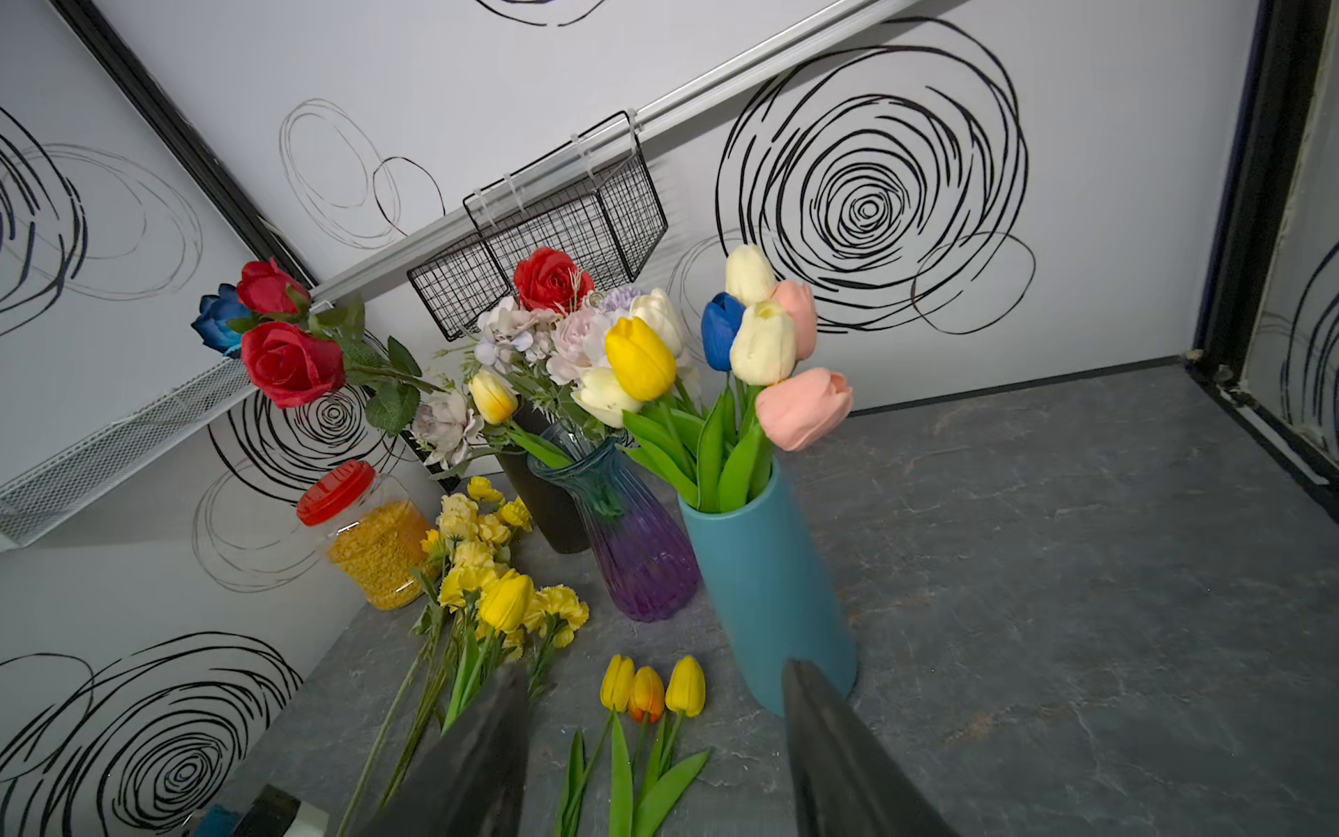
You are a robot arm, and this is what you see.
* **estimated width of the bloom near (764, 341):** 3.1 cm.
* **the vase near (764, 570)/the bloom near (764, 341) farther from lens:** The vase.
